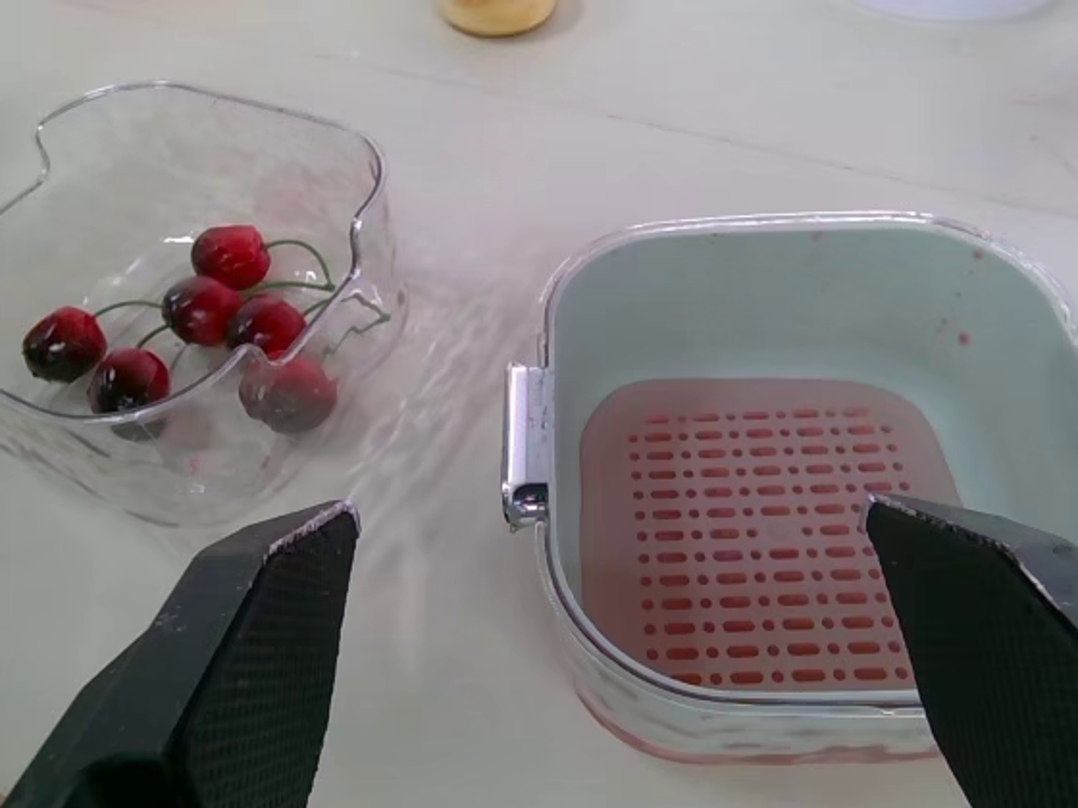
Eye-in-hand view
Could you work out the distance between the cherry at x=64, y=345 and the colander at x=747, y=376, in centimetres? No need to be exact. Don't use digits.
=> Twenty-six centimetres
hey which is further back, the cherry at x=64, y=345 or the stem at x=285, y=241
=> The stem
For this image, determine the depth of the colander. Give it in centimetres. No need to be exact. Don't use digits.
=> Twenty-seven centimetres
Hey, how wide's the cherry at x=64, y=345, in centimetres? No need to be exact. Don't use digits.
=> Three centimetres
